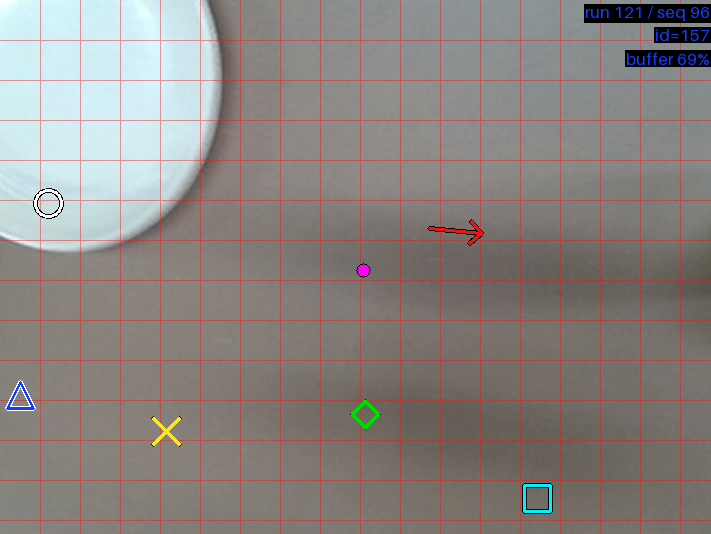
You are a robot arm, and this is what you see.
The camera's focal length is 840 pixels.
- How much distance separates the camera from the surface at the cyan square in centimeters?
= 47.9
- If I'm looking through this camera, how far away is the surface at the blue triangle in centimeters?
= 52.3
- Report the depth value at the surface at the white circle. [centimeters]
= 47.8
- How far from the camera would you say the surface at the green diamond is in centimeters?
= 48.4
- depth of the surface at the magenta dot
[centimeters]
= 46.4
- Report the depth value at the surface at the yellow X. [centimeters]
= 51.0
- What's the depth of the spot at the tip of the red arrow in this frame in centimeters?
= 44.7
